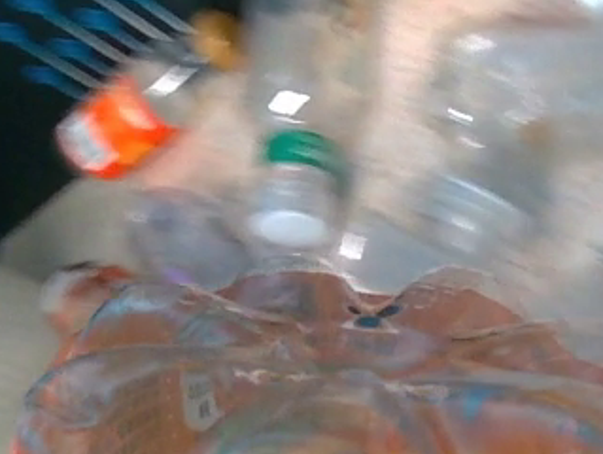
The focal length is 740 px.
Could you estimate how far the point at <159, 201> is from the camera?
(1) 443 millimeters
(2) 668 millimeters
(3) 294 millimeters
(1) 443 millimeters
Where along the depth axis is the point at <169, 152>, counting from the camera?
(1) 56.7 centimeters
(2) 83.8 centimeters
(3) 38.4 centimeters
(1) 56.7 centimeters
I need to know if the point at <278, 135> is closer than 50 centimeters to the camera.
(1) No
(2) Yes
(2) Yes
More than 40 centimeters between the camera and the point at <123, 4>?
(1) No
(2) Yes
(2) Yes
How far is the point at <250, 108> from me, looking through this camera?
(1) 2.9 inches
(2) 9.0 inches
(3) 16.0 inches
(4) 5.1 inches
(3) 16.0 inches
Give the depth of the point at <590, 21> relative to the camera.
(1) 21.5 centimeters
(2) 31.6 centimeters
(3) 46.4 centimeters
(2) 31.6 centimeters
